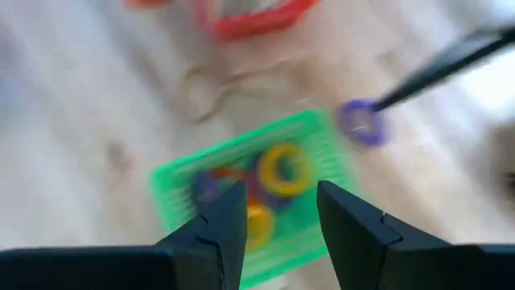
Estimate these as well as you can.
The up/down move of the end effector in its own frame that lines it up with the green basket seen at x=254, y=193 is 3.1 inches down.
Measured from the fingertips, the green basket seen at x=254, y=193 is 6.0 inches away.
